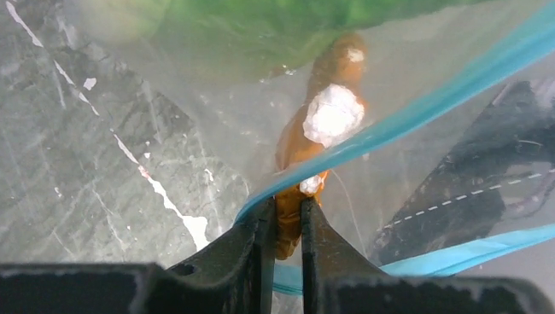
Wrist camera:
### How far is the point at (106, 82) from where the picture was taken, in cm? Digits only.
26.1

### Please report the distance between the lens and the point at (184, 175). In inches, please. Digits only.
11.1

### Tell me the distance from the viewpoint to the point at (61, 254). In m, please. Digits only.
0.245

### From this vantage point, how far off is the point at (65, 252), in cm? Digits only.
24.6

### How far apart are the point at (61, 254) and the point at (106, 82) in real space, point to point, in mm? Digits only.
117

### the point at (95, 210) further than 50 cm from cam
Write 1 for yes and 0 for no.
0

